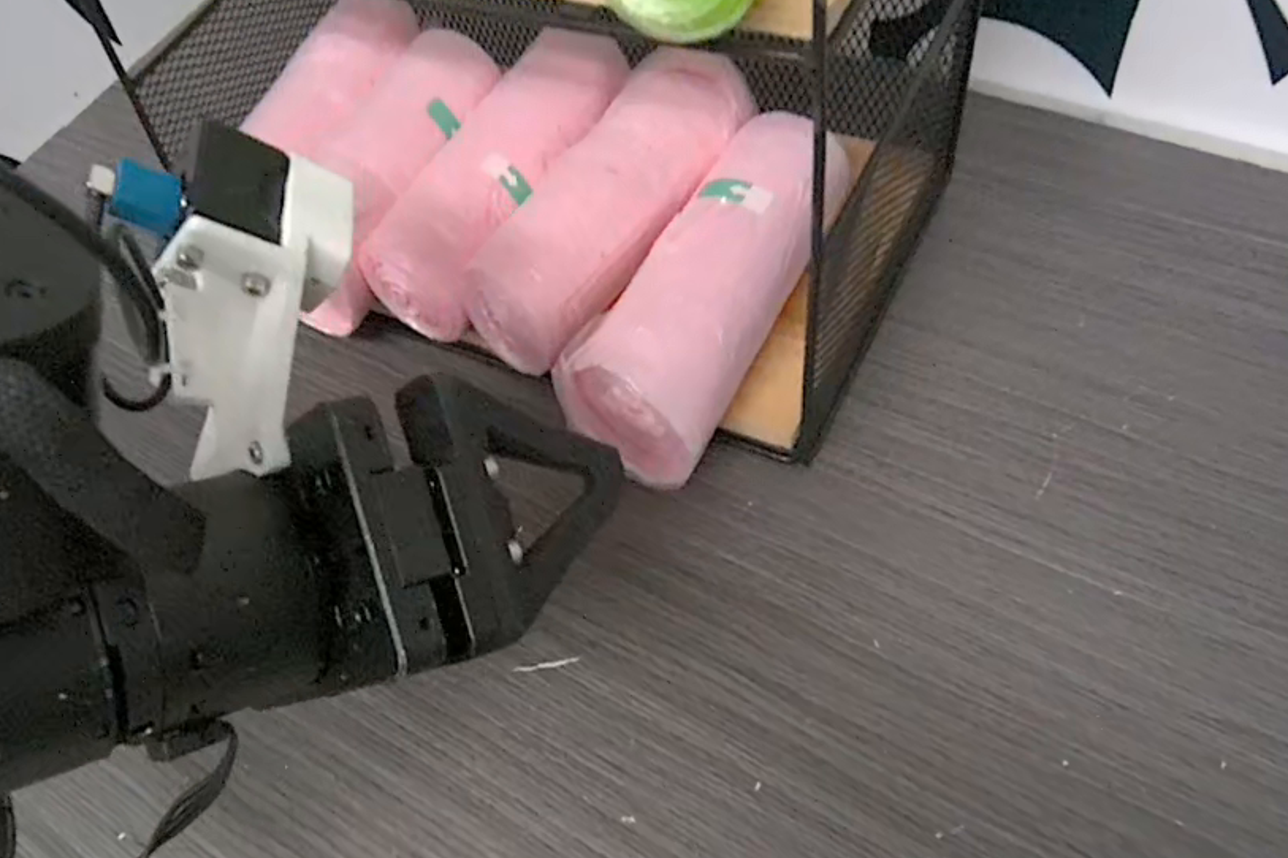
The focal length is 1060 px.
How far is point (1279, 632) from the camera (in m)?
0.339
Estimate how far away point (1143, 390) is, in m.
0.395
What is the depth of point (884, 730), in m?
0.344
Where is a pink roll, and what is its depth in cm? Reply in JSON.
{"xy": [645, 380], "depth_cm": 36.9}
